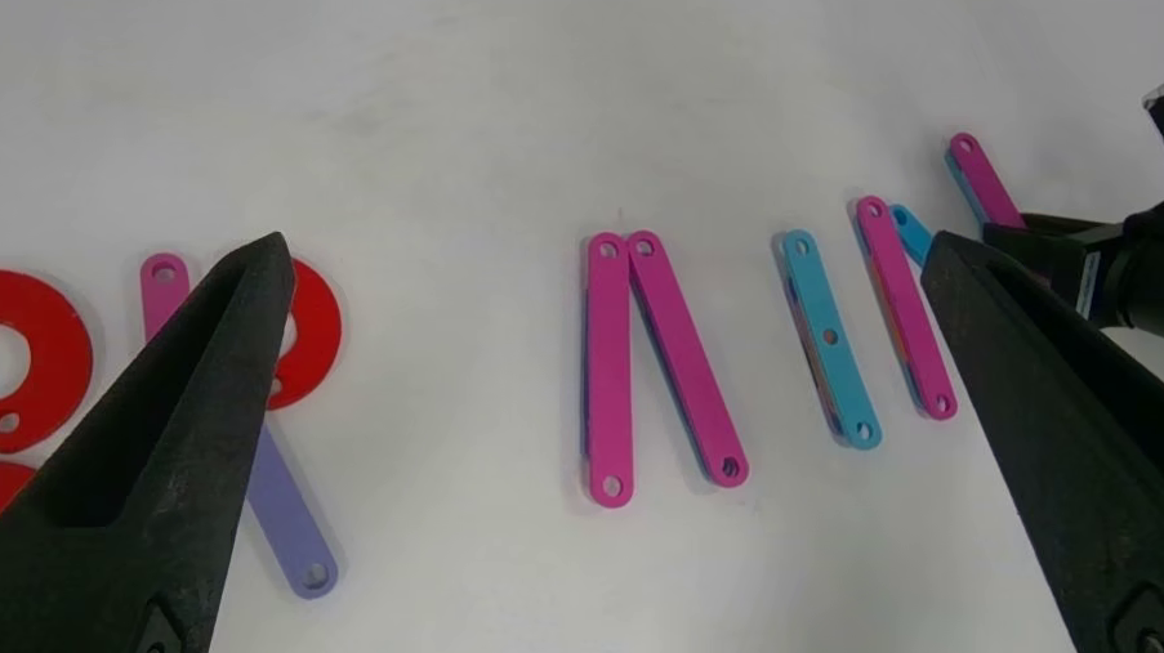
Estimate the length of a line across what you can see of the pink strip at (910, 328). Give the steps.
True size ≈ 12.9 cm
Endpoints: (864, 197), (943, 419)
Apparent size = √((943 − 864)² + (419 − 197)²) = 236 px
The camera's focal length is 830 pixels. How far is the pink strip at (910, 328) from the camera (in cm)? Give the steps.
Depth = focal length × true size ÷ apparent size = 830 × 12.9 ÷ 236 = 45.4 cm
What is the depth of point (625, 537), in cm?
36.6
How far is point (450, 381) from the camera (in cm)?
36.5
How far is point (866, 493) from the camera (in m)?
0.41
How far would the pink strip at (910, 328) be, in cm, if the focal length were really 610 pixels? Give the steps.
Depth = focal length × true size ÷ apparent size = 610 × 12.9 ÷ 236 = 33.3 cm
